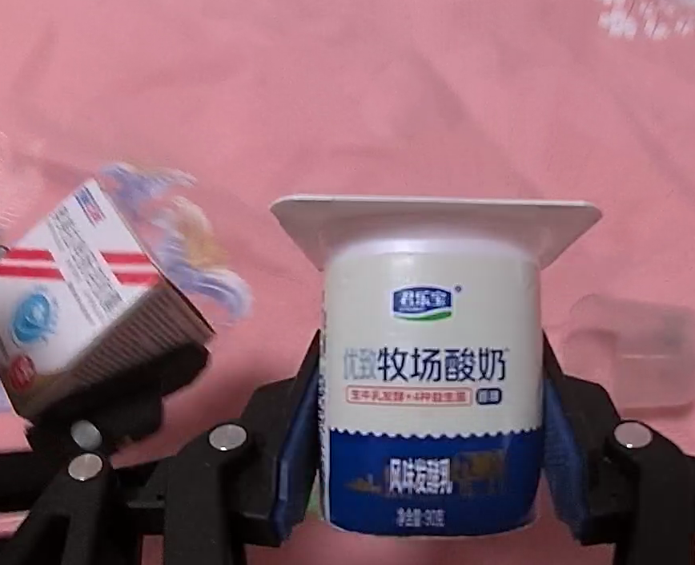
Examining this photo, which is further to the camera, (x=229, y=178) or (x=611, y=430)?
(x=229, y=178)

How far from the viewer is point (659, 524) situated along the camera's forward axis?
0.167 ft

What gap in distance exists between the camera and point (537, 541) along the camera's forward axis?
0.560ft

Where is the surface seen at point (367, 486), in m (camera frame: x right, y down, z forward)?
(0.002, 0.034, 0.078)

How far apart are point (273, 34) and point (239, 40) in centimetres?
2.9

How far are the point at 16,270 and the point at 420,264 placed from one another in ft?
0.352

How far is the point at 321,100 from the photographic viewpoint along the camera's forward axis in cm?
30.7

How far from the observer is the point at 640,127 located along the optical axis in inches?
10.55

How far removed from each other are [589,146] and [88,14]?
0.522 metres

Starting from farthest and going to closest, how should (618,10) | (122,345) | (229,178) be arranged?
(618,10), (229,178), (122,345)

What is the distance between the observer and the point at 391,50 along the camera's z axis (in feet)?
1.083

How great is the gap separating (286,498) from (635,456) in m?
0.056

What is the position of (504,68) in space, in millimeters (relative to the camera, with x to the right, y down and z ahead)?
(108, -150, 310)

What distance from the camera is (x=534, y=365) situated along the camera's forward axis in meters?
0.086

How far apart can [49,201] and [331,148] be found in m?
0.197

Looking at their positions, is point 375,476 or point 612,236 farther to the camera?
point 612,236

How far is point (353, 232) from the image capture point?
0.290 ft

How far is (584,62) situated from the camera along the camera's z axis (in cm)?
30.7

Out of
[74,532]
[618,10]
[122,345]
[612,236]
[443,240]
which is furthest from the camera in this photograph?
[618,10]

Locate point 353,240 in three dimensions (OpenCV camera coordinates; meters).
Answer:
(0.001, -0.007, 0.089)

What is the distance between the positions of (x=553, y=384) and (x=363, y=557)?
13.4cm

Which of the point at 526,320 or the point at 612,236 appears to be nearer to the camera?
the point at 526,320

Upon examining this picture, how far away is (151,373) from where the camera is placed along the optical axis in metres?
0.124
